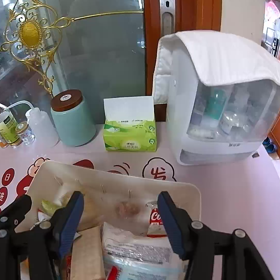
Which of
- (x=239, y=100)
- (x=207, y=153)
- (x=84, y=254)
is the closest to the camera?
(x=84, y=254)

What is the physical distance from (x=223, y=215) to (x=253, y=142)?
173 millimetres

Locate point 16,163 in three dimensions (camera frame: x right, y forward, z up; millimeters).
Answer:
(-371, 363, -66)

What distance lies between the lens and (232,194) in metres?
0.315

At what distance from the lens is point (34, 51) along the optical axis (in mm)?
295

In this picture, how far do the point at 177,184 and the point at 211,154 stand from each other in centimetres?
14.0

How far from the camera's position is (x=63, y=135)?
0.381 meters

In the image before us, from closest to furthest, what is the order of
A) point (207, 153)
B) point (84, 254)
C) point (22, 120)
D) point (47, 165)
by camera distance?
point (84, 254) → point (47, 165) → point (207, 153) → point (22, 120)

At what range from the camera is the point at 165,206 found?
9.3 cm

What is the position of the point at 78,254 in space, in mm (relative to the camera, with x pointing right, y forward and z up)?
(-87, 175, -172)

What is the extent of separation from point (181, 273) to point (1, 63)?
64.4cm

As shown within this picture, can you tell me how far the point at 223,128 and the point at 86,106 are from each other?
1.041ft

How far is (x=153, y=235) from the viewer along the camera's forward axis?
0.770 feet

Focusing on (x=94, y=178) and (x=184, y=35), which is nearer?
(x=184, y=35)

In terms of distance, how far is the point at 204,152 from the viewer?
0.990 ft

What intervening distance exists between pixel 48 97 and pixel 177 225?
1.597ft

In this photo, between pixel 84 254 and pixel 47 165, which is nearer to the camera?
pixel 84 254

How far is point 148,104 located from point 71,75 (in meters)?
0.227

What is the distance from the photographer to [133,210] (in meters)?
0.290

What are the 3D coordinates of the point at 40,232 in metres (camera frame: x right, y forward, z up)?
(-0.045, 0.052, -0.043)

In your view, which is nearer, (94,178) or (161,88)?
(94,178)

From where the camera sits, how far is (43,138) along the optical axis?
0.388 meters

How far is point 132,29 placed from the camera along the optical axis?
12.15 inches
